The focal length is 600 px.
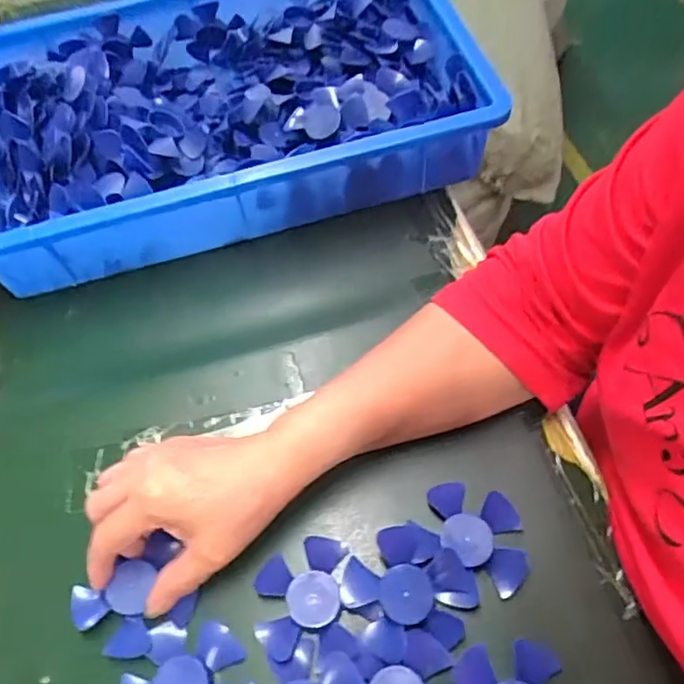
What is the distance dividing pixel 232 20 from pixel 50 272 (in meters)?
0.296

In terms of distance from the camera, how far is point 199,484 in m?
0.332

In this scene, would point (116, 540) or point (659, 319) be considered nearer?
point (659, 319)

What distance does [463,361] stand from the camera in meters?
0.369

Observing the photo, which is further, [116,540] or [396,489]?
[396,489]

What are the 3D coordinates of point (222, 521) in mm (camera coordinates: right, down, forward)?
(-67, 100, 332)

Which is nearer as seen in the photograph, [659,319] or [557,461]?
[659,319]

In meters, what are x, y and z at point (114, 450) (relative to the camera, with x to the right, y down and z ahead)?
(-0.159, 0.076, 0.413)

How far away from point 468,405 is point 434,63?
0.296 m

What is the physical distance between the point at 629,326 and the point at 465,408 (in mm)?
107

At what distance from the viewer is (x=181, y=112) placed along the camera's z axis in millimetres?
542

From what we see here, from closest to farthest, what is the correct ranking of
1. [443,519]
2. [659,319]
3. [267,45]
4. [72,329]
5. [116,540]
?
[659,319], [116,540], [443,519], [72,329], [267,45]

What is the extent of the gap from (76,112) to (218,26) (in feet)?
0.549

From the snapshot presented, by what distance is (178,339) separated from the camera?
461mm

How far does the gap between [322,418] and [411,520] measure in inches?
3.49

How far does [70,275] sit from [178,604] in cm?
27.6

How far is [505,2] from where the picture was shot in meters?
0.973

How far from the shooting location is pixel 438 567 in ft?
1.163

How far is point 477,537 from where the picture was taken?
1.182 ft

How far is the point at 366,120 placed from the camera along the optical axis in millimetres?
480

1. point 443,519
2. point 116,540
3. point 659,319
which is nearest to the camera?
point 659,319

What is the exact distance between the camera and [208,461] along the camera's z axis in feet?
1.127

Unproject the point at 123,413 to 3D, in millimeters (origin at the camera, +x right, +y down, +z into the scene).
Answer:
(-156, 51, 424)
